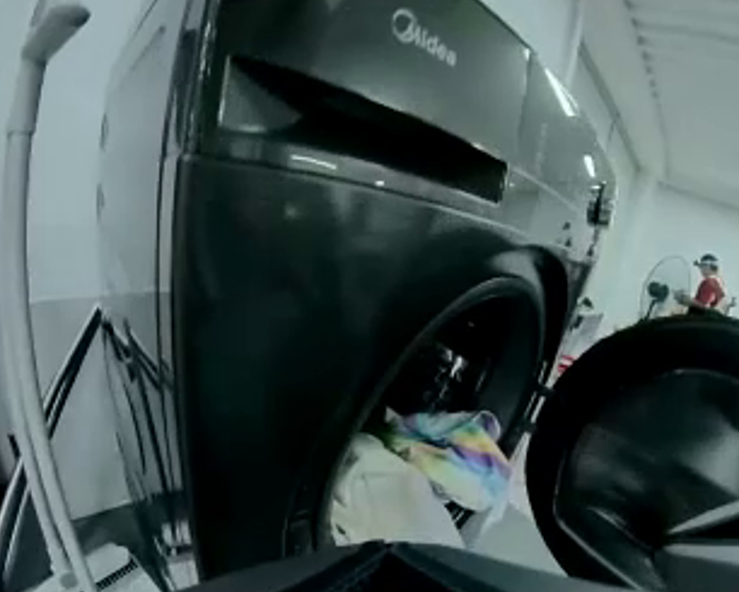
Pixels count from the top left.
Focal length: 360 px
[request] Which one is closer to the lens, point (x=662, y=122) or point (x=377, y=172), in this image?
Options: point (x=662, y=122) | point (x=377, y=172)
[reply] point (x=377, y=172)
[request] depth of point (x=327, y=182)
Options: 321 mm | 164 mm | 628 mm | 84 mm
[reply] 164 mm
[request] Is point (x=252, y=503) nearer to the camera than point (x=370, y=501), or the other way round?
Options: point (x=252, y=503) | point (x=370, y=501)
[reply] point (x=252, y=503)
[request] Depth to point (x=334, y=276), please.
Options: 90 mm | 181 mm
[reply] 181 mm
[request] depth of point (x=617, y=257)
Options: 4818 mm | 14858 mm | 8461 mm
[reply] 4818 mm
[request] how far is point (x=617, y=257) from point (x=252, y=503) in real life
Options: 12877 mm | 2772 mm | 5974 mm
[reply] 5974 mm
